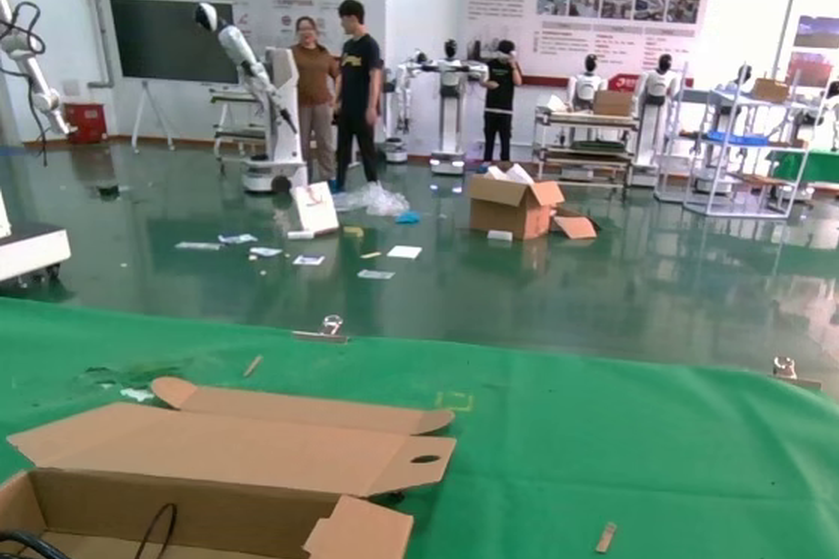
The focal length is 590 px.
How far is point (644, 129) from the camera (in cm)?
528.7
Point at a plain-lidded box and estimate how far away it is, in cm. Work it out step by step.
Pixel: (517, 209)
Endpoints: (470, 205), (549, 211)
Apparent size = √((549 − 470)² + (211 − 205)²) = 79 px
Real size ≈ 55.7 cm
Depth = focal length × real size ÷ apparent size = 590 × 55.7 ÷ 79 = 416.0 cm
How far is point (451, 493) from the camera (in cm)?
49.0
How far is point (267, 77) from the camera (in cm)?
419.7
